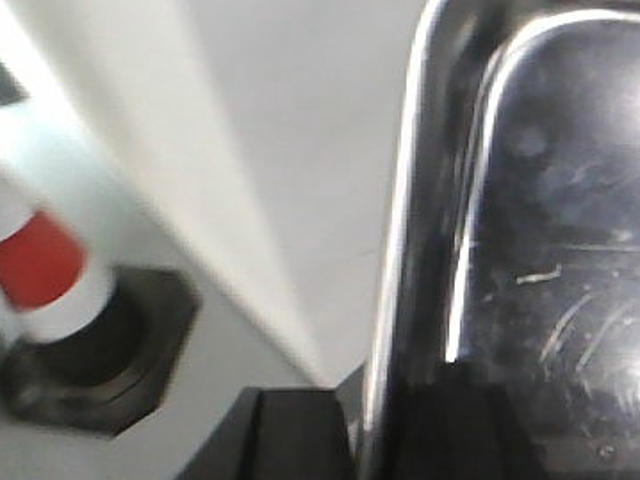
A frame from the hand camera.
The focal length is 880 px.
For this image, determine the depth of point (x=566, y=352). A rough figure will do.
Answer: Approx. 13cm.
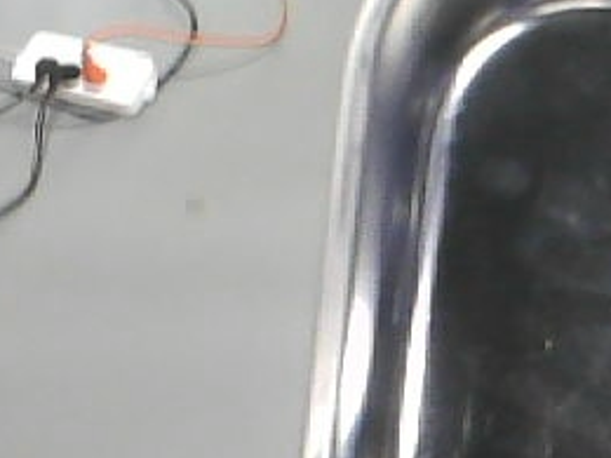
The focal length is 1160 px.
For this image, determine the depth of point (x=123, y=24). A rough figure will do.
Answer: Approx. 183cm.
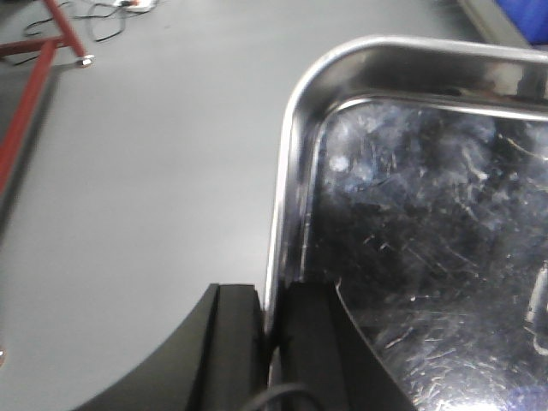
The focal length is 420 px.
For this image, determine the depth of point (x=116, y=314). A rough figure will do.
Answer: Approx. 122cm.
